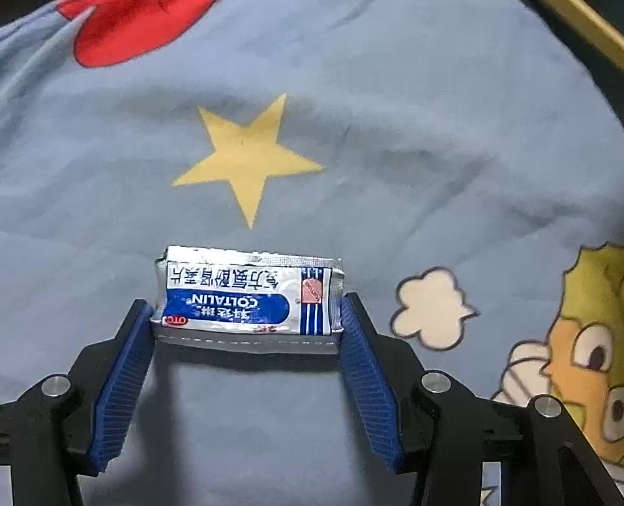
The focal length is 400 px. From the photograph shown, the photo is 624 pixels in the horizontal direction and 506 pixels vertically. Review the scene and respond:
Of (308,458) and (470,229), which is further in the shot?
(470,229)

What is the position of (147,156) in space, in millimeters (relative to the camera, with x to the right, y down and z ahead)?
(-64, -37, 143)

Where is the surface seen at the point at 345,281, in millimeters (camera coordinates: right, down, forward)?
(12, 10, 141)

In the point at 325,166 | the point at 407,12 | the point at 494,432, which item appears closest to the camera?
the point at 494,432

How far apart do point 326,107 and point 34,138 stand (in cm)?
12.7

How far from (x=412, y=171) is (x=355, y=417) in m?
0.094

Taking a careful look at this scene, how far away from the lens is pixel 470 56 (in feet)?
0.573

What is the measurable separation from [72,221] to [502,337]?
0.171 metres

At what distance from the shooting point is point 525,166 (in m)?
0.160

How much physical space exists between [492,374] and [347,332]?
0.069 metres

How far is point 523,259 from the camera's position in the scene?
151 millimetres

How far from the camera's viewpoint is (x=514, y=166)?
15.9 centimetres

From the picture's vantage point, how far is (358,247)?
5.70 inches

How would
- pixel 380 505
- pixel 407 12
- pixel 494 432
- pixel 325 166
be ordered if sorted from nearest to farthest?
pixel 494 432
pixel 380 505
pixel 325 166
pixel 407 12

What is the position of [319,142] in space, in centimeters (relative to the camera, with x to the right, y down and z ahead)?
(0.3, -4.3, 15.2)

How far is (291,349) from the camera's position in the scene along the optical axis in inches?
4.66

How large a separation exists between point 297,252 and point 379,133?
5.9 cm

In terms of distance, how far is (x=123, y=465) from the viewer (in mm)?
115

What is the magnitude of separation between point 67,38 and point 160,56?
0.050m

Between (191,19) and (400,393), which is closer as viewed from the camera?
(400,393)

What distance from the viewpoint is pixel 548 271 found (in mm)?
151

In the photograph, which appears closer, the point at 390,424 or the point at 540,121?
the point at 390,424

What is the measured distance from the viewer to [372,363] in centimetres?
9.1
